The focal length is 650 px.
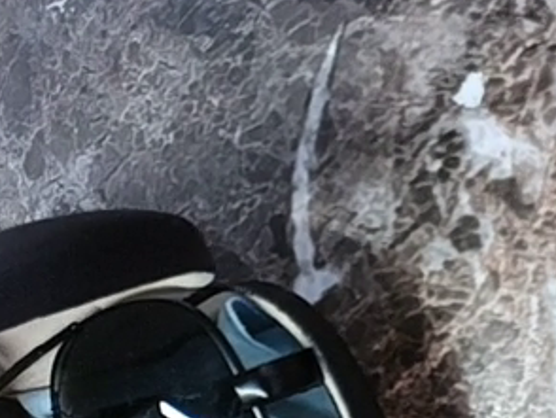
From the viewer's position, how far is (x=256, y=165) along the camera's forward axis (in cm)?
13.1

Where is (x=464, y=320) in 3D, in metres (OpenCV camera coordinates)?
(0.029, 0.018, 0.098)

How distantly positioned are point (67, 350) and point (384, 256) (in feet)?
0.196

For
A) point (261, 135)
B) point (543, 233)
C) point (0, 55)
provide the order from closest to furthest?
point (543, 233), point (261, 135), point (0, 55)

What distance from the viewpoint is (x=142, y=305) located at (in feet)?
0.353

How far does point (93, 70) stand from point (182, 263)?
10.0 centimetres

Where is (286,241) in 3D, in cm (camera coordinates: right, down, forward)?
(0.2, 0.6, 12.5)

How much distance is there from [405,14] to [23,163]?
0.494 feet

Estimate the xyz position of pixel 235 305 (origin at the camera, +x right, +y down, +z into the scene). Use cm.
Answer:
(-0.7, 1.6, 10.6)

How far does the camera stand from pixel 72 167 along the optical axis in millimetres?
186

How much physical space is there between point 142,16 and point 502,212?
0.368ft

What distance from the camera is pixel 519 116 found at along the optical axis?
9.3 centimetres

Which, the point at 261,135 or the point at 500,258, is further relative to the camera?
the point at 261,135

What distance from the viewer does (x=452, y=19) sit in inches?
4.00

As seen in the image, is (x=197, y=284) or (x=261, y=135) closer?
(x=197, y=284)

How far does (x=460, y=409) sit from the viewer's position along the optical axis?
0.097 meters

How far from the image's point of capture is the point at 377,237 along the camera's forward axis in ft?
0.361

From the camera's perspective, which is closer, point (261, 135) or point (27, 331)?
point (27, 331)

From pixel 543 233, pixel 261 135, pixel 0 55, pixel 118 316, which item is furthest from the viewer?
pixel 0 55

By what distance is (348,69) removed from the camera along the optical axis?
0.381ft

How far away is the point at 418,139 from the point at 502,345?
36 millimetres

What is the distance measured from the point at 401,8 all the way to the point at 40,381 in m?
0.096

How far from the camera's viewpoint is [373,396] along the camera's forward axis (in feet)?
0.325
